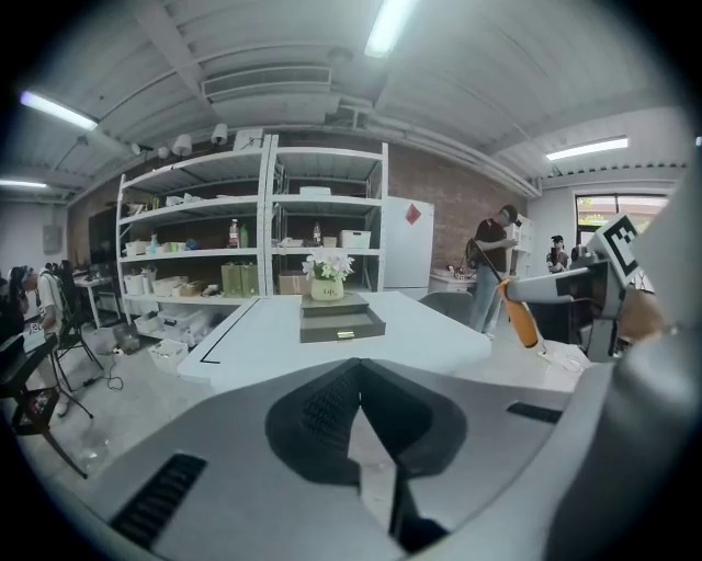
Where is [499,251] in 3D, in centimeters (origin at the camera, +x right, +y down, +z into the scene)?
(167.8, -32.8, 151.5)

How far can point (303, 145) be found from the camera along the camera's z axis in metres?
1.655

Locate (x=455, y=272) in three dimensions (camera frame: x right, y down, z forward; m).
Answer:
(1.254, -0.095, 1.829)

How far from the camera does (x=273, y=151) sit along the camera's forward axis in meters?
1.073

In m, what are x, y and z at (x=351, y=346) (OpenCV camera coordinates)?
(-0.003, 0.166, 0.394)

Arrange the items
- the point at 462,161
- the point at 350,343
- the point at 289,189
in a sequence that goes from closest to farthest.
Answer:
the point at 350,343
the point at 289,189
the point at 462,161

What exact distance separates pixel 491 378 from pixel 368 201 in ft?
6.274

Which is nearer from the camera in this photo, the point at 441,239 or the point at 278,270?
the point at 278,270

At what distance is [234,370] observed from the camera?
26.9cm

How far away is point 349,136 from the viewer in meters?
1.742

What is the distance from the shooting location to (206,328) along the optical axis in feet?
4.422

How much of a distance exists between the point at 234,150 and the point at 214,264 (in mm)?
1313

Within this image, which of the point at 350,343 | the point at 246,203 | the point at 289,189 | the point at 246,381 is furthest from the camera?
the point at 289,189

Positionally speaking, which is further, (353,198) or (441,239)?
(441,239)

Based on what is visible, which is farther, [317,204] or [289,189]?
[289,189]

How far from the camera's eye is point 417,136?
5.316 ft

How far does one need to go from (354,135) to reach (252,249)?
1895 millimetres

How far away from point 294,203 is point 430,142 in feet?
6.307

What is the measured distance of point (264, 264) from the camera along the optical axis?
4.060ft

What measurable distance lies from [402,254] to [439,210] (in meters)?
1.293

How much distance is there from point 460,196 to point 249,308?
301.9cm

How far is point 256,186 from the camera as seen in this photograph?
161.8cm

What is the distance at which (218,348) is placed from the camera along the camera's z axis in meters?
0.329
